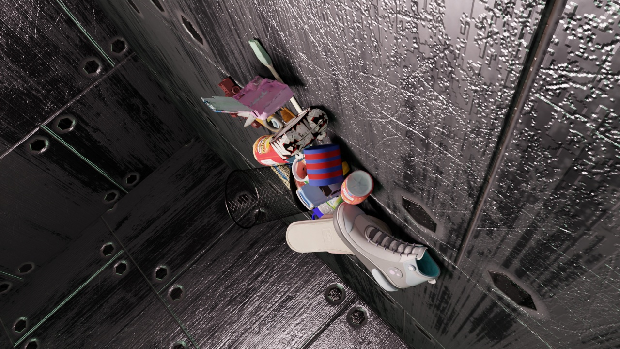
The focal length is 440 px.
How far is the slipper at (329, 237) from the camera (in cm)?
113.6
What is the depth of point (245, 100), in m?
0.890
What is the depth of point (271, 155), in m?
1.124
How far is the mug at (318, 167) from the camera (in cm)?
93.6
